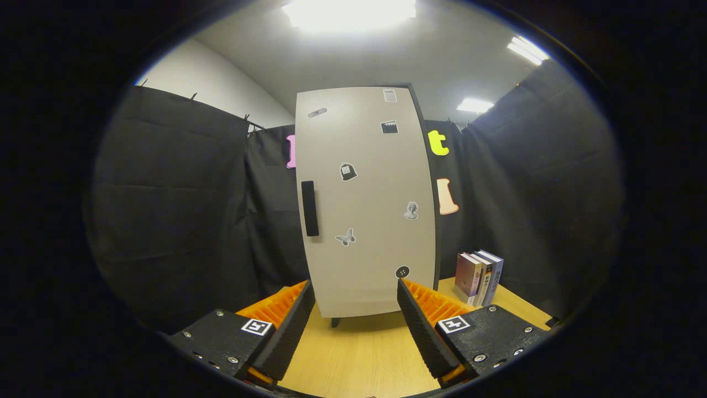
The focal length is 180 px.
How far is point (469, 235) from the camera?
116.3 centimetres

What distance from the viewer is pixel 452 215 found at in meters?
1.193

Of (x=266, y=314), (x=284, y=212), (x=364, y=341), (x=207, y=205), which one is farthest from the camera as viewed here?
(x=284, y=212)

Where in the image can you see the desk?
(359, 354)

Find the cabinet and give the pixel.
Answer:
(367, 204)

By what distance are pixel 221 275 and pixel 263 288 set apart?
313 millimetres

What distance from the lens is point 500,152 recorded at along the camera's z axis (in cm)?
85.6

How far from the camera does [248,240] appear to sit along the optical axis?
951 millimetres

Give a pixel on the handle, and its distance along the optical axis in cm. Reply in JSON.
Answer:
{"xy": [309, 208], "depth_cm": 35.6}

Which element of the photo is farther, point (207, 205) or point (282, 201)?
point (282, 201)

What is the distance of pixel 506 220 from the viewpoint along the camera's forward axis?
2.774ft

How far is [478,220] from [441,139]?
81.5cm

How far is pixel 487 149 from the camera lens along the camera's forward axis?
3.285 ft

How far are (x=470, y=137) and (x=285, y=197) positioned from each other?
1.512 metres

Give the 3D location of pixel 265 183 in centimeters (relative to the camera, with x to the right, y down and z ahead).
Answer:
(-56.6, -15.9, 101.0)

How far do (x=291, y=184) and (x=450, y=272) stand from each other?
1.302 metres

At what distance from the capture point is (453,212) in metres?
1.200

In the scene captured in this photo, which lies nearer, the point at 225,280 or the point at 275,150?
the point at 225,280

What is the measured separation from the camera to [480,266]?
48.3 cm

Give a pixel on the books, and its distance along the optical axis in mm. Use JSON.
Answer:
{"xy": [474, 278], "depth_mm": 494}

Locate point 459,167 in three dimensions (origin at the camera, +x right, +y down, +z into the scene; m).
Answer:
(0.811, -0.351, 1.248)
